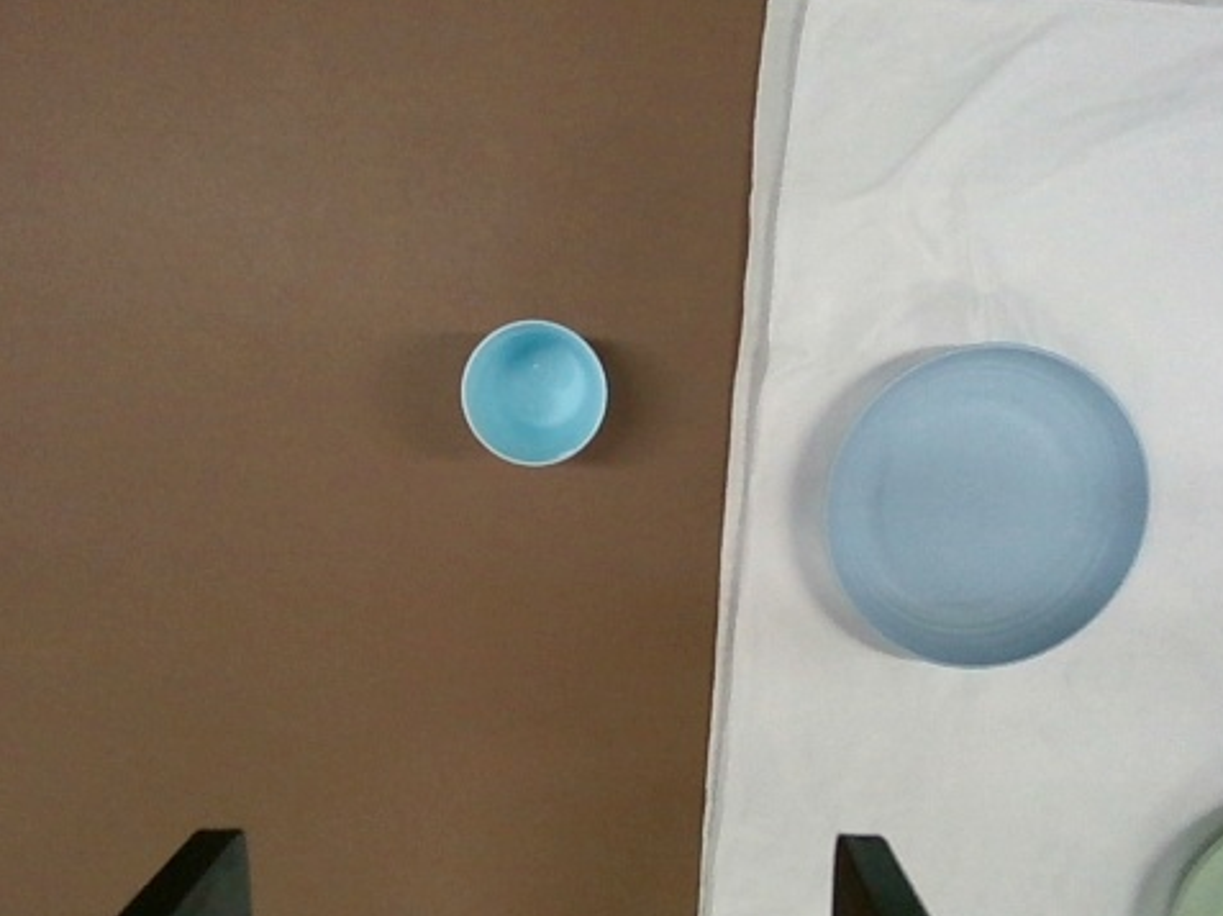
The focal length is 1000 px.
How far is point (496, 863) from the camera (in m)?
0.653
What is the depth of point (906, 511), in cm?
61.0
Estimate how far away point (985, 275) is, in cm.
59.2
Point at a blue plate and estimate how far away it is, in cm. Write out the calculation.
Position in the image: (990, 501)
Endpoints: (821, 505), (1147, 505)
Size in the image = 1147 − 821 = 326 px
Physical size ≈ 20.0 cm
Distance = focal length × physical size ÷ size in the image = 1000 × 20.0 ÷ 326 = 61.3 cm
